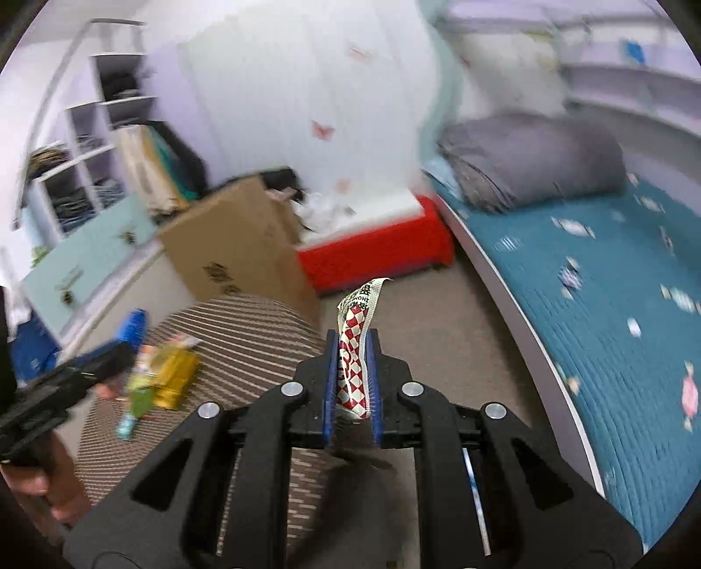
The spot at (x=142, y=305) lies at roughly 82.7 cm from the camera.
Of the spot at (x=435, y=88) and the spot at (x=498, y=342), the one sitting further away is the spot at (x=435, y=88).
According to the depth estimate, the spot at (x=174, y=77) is 104.8 cm from the camera.
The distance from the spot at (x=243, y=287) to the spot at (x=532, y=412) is 122.0 cm.
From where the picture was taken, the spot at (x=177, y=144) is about 117.0 cm away.
